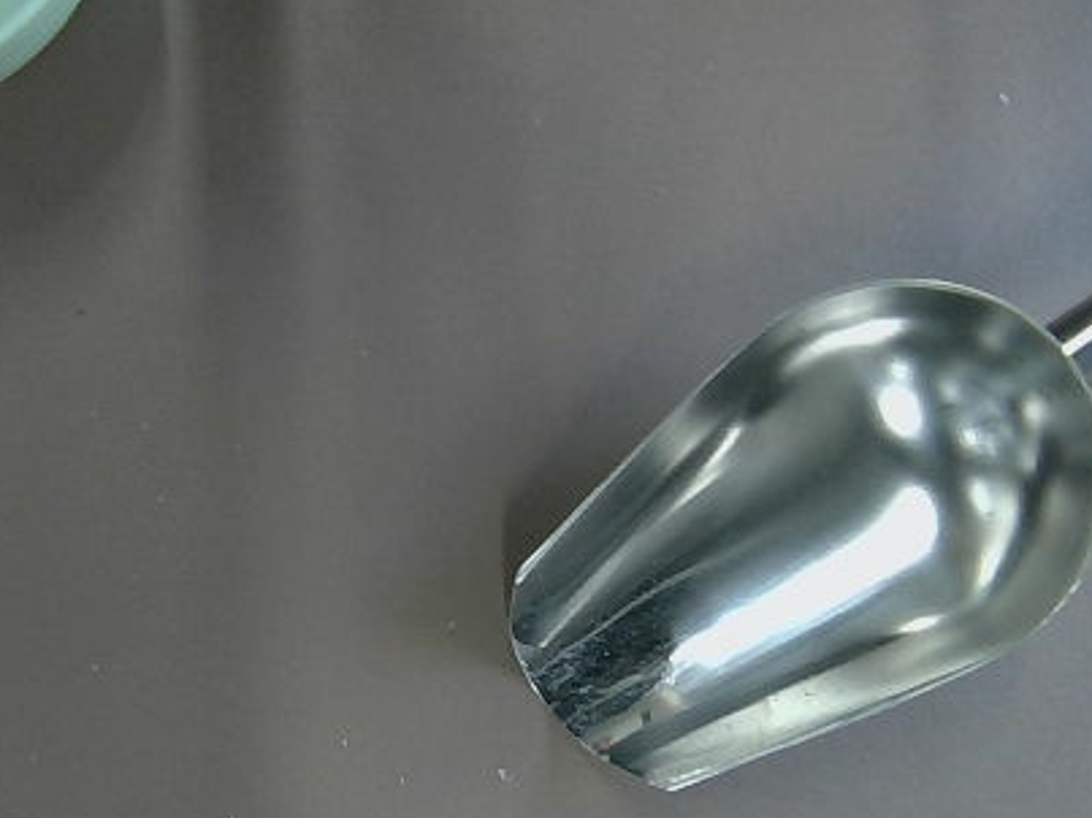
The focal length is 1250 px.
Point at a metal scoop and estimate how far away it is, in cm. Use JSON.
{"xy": [868, 507], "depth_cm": 31.3}
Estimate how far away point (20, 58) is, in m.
0.30
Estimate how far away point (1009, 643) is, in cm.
31.1
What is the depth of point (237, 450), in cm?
34.2
